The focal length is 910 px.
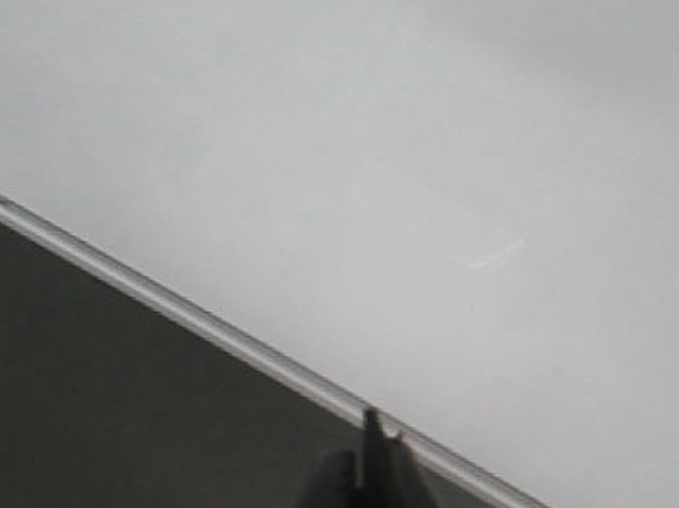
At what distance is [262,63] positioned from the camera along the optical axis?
1.305ft

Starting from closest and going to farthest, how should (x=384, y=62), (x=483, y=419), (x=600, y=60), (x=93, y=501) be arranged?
(x=600, y=60) → (x=384, y=62) → (x=483, y=419) → (x=93, y=501)

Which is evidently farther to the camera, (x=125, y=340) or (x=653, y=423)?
(x=125, y=340)

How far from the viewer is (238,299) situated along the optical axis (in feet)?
1.525

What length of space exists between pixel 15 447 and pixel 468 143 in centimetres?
93.9

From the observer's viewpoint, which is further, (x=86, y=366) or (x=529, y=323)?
(x=86, y=366)

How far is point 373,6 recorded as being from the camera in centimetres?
36.5

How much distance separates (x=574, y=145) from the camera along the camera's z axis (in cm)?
35.6

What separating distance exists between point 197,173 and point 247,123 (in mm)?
42

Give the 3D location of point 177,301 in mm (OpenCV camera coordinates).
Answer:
(-85, 25, 480)

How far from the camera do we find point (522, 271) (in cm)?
39.1

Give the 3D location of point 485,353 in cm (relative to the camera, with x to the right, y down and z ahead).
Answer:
(6.7, 4.6, 41.8)

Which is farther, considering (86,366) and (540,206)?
(86,366)

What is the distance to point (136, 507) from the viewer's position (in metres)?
1.121

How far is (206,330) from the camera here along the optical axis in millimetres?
476

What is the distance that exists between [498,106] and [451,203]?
4.9cm

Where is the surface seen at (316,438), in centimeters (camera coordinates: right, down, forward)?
(-2.9, 23.3, 115.2)

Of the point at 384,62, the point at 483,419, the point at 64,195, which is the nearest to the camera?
the point at 384,62

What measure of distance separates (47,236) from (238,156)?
135 millimetres

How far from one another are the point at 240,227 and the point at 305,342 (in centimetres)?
6.7

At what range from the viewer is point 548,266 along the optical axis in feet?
1.261

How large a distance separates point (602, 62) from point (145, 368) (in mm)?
939

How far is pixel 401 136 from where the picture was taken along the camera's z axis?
1.264 ft
